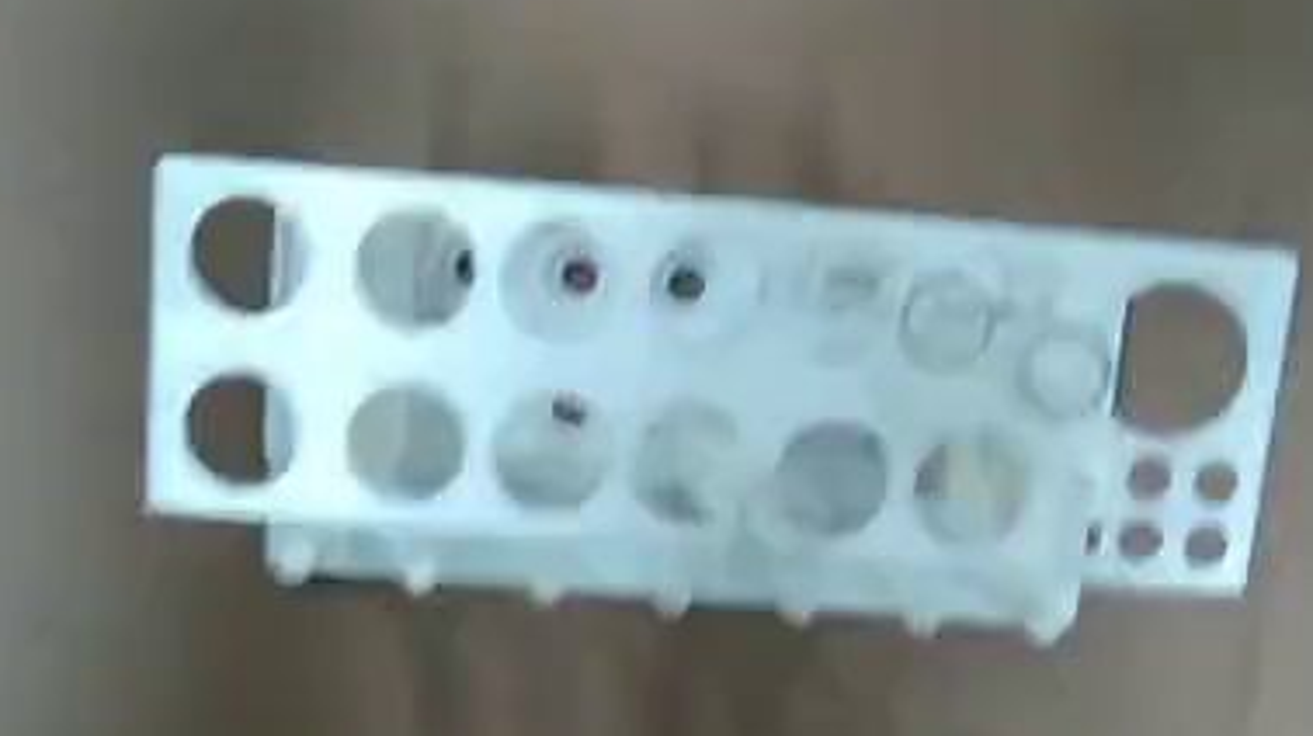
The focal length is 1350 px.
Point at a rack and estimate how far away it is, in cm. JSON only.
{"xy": [706, 394], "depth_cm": 26.3}
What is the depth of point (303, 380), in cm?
26.1
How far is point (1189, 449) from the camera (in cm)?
26.7
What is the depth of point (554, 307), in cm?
26.5
